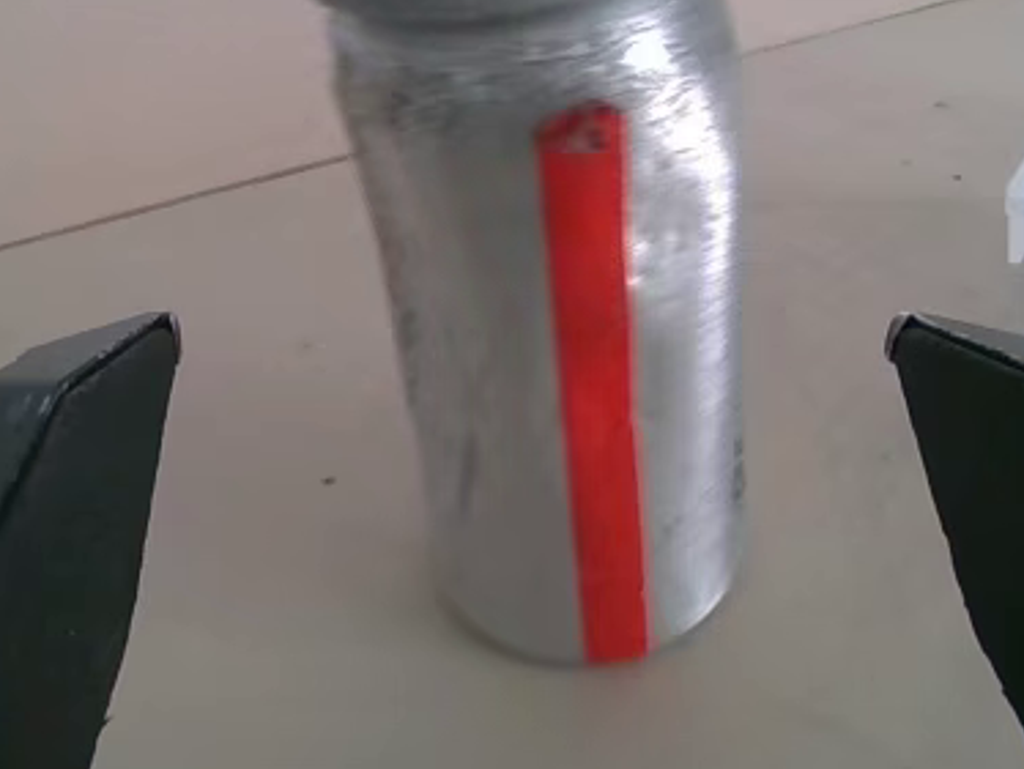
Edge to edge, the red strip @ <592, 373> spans 1.0 cm.
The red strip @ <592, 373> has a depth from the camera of 14.3 cm.
